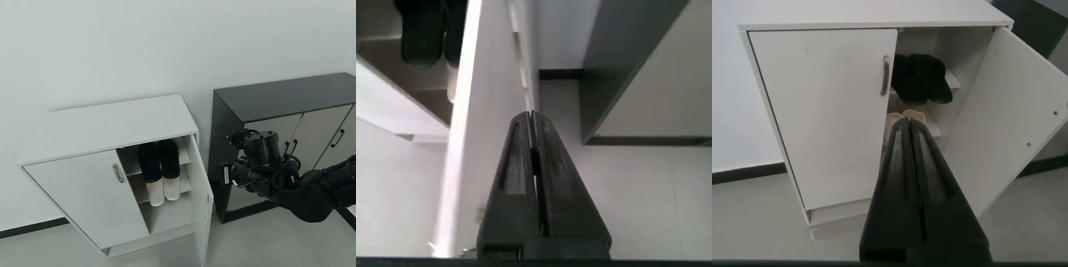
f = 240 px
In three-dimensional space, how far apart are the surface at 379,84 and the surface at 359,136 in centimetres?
65.5 centimeters
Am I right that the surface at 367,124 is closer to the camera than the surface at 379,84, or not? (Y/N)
N
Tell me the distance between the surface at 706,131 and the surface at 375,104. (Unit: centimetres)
97.9 centimeters
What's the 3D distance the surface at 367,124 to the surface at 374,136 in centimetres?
7.1 centimeters
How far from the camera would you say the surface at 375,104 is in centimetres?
60.6 centimeters
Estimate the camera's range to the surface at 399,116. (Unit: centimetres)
71.4 centimeters
